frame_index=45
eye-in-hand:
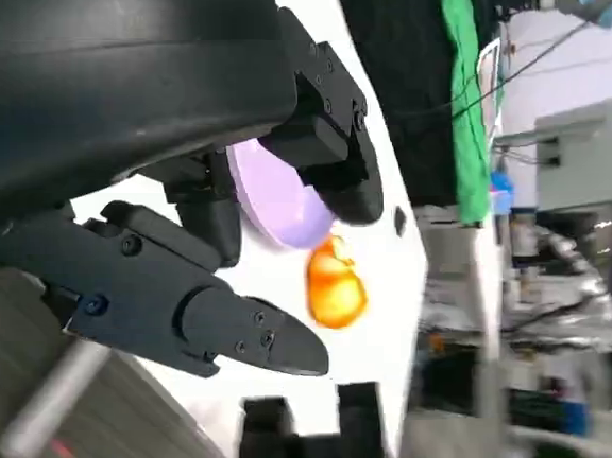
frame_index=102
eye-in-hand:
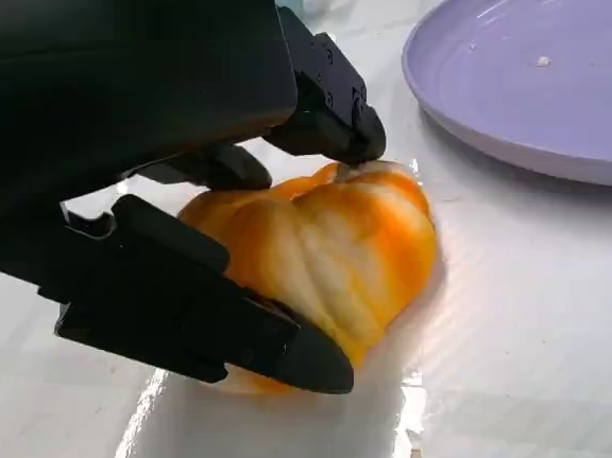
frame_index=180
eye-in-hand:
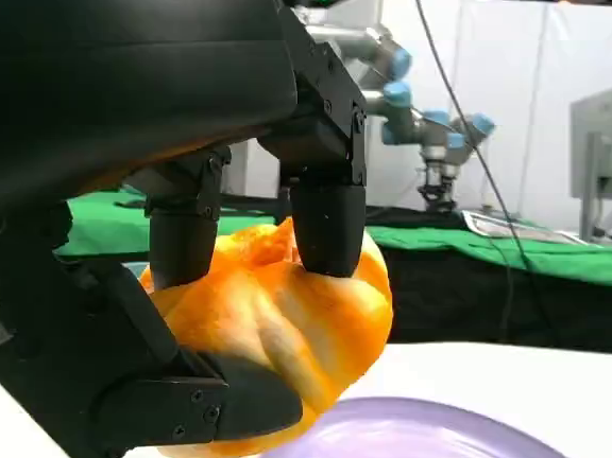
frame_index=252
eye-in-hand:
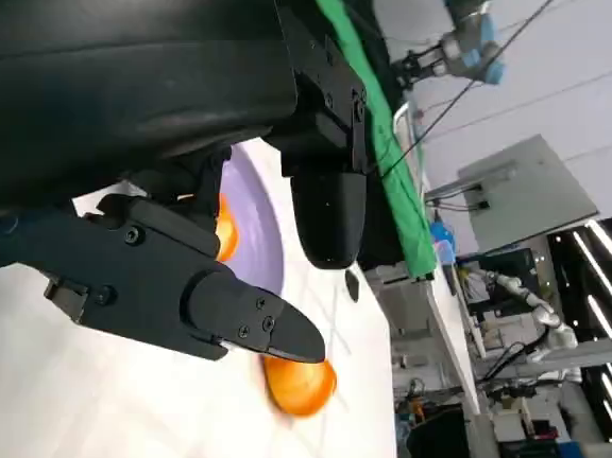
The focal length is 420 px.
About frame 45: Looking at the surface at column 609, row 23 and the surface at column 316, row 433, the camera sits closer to the surface at column 316, row 433.
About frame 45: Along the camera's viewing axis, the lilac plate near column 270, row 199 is 0.391 m out.
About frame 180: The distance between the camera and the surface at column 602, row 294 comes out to 0.745 m.
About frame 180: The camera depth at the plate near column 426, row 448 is 0.290 m.
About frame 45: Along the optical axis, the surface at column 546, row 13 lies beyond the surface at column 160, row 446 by 0.675 m.
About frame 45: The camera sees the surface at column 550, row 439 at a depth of 4.010 m.
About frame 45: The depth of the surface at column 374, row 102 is 0.675 m.
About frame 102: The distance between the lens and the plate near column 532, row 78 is 0.202 m.
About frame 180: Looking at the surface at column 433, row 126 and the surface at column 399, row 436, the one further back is the surface at column 433, row 126.
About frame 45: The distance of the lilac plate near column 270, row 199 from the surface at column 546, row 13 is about 1.938 m.
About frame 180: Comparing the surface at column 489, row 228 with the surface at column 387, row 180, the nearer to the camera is the surface at column 489, row 228.
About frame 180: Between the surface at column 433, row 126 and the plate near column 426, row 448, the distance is 1.053 m.
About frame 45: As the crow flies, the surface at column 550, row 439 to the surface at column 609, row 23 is 4.151 m.
